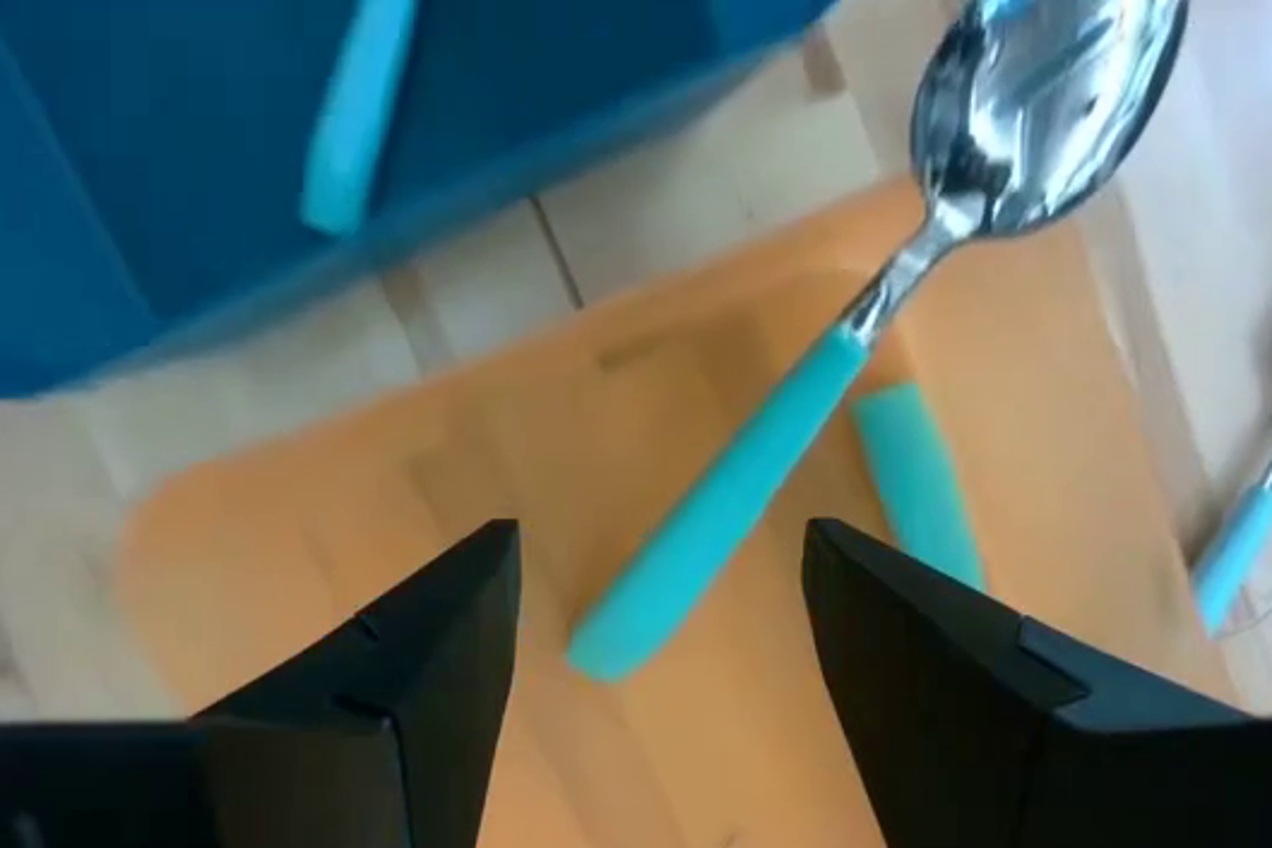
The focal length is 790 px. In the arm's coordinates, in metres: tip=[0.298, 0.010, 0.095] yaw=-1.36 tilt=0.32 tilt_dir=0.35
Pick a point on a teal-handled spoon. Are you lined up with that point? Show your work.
Teal-handled spoon: at (852, 361)
Spot straight below the gripper: (669, 499)
Gap right in the image ≈ 0.035 m
Gap up in the image ≈ 0.031 m
Image right, in the arm's axes = (cos(yaw), sin(yaw)) = (cos(-1.36), sin(-1.36)) = (0.209, -0.978)
Image up, in the arm's axes = (-sin(yaw), cos(yaw)) = (0.978, 0.209)
Move = gap right · image right + gap up · image up = 0.035 · (0.209, -0.978) + 0.031 · (0.978, 0.209) = (0.038, -0.028) m
Target = tip + move = (0.298, 0.010) + (0.038, -0.028) = (0.336, -0.018) m
Distance to move = √(0.038² + (-0.028)²) = 0.047 m
Lined up (within 0.02 m)? 0.047 ≥ 0.02, so no
